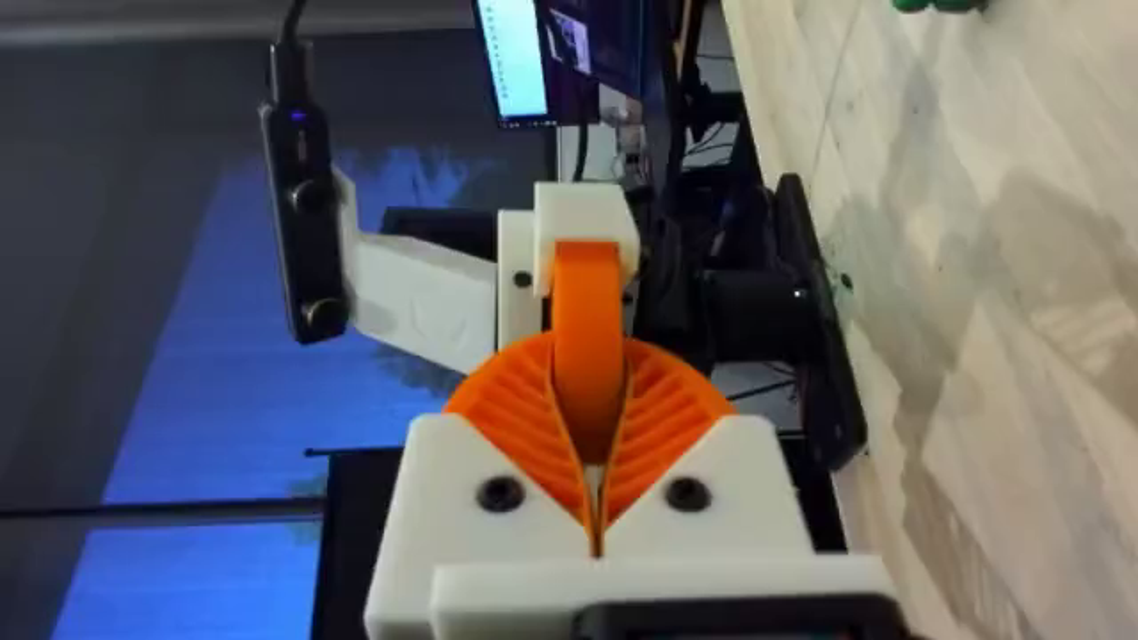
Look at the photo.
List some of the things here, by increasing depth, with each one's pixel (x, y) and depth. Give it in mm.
1. computer monitor: [607, 38]; 1073 mm
2. computer monitor: [530, 88]; 2090 mm

